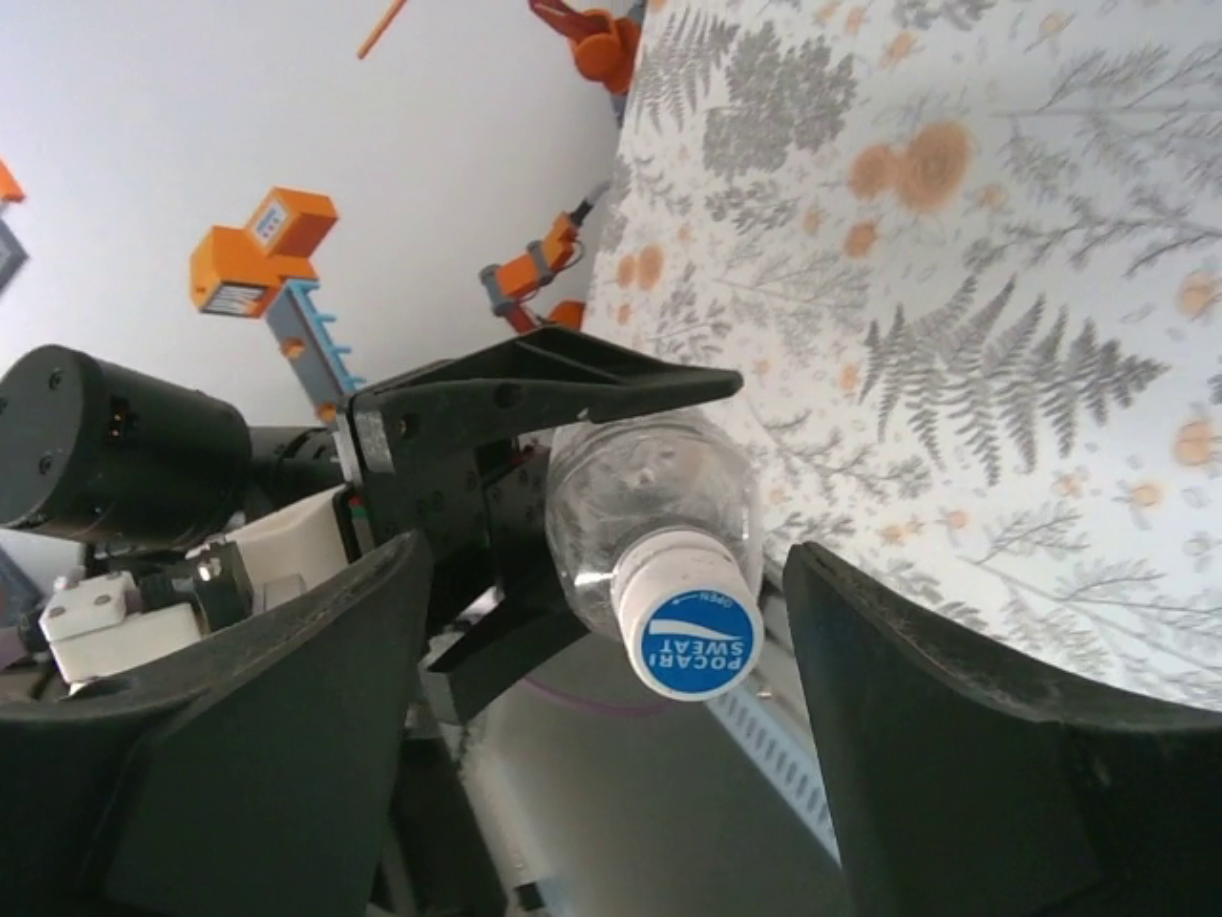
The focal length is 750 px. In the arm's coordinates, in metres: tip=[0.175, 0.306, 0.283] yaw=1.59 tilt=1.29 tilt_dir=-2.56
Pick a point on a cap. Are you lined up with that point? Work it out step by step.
Cap: at (684, 606)
Spot straight below the gripper: (699, 550)
Error right in the image ≈ 0.002 m
Error up in the image ≈ -0.011 m
Image right, in the arm's axes = (cos(yaw), sin(yaw)) = (cos(1.59), sin(1.59)) = (-0.019, 1.000)
Image up, in the arm's axes = (-sin(yaw), cos(yaw)) = (-1.000, -0.019)
Move = error right × image right + error up × image up = 0.002 × (-0.019, 1.000) + (-0.011) × (-1.000, -0.019) = (0.011, 0.002) m
New position = tip + move = (0.175, 0.306) + (0.011, 0.002) = (0.186, 0.308) m
Distance to move = √(0.011² + 0.002²) = 0.011 m
Lined up (within 0.02 m)? 0.011 < 0.02, so yes
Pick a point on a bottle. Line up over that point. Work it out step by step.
Bottle: at (655, 545)
Spot straight below the gripper: (699, 550)
Error right in the image ≈ -0.017 m
Error up in the image ≈ 0.000 m
Image right, in the arm's axes = (cos(yaw), sin(yaw)) = (cos(1.59), sin(1.59)) = (-0.019, 1.000)
Image up, in the arm's axes = (-sin(yaw), cos(yaw)) = (-1.000, -0.019)
Move = error right × image right + error up × image up = -0.017 × (-0.019, 1.000) + 0.000 × (-1.000, -0.019) = (0.000, -0.017) m
New position = tip + move = (0.175, 0.306) + (0.000, -0.017) = (0.175, 0.289) m
Distance to move = √(0.000² + (-0.017)²) = 0.017 m
Lined up before moving (within 0.02 m)? 0.017 < 0.02, so yes
